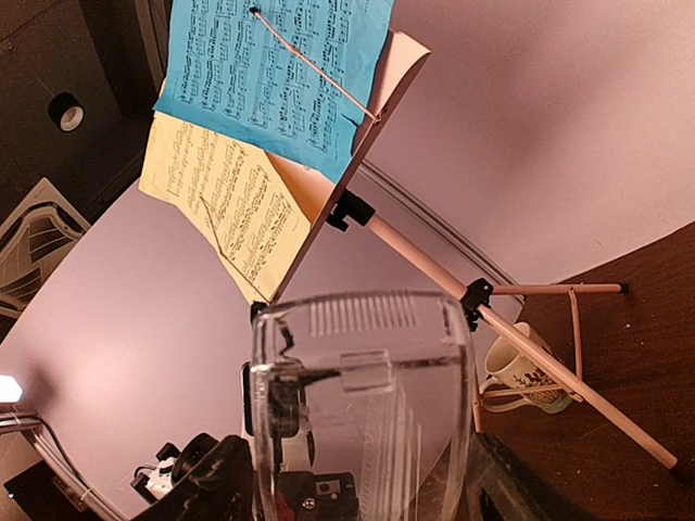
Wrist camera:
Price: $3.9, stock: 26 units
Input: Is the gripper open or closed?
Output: It looks partly open, with its jaws on either side of a clear container.
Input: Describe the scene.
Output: A tilted view shows a pink stand holding a blue sheet and a yellow sheet of printed music, set against a pale pinkish wall. A mug with a printed design is by the stand's legs on a dark brown surface. A clear plastic container is close to the camera, with dark robot or gripper parts around it.
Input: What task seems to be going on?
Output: Holding or moving a clear plastic container
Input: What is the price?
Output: The price is $3.9.
Input: Please report the distance between the lens and the spot at pixel <40, 369>. Answer in cm.
Output: 60.1cm
